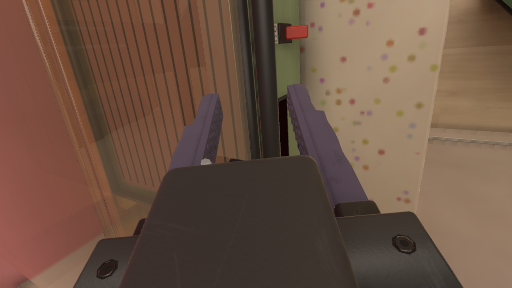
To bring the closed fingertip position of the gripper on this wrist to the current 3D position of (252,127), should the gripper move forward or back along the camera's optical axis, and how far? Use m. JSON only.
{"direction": "forward", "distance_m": 0.110}

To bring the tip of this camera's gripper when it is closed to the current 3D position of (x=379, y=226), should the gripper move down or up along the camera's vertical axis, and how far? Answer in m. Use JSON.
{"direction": "down", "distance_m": 0.047}

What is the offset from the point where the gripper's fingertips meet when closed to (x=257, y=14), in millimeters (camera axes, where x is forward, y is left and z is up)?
(13, -2, 63)

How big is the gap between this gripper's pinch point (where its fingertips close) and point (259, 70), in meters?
0.04

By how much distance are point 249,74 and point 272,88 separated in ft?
0.22

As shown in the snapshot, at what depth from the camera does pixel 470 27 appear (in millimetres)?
932

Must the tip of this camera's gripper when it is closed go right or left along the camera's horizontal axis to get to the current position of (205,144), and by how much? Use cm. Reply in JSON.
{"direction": "left", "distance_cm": 2.2}

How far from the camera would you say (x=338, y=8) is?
1.075 ft

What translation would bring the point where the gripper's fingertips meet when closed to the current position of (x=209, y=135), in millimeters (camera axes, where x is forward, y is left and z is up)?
(-42, 21, -24)

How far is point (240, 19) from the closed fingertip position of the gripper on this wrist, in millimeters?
115

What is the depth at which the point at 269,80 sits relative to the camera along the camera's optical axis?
0.640ft

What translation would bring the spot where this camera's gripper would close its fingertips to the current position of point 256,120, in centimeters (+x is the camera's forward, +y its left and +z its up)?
(11.1, -0.2, -0.3)

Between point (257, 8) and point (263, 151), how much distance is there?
109mm

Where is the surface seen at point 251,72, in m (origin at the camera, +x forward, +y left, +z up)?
(0.259, 0.005, 0.072)

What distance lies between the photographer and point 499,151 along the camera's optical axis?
870 mm

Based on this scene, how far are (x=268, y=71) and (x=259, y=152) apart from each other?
117mm

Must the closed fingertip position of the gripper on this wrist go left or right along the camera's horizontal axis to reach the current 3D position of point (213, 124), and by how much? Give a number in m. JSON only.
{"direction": "left", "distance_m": 0.021}

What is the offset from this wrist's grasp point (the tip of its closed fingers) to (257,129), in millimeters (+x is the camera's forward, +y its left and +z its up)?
(115, -3, -12)

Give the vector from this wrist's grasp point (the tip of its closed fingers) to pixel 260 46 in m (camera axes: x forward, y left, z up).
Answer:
(0.021, -0.004, 0.043)

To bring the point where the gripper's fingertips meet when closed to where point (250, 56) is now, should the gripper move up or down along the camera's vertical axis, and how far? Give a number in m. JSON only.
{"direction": "up", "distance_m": 0.059}
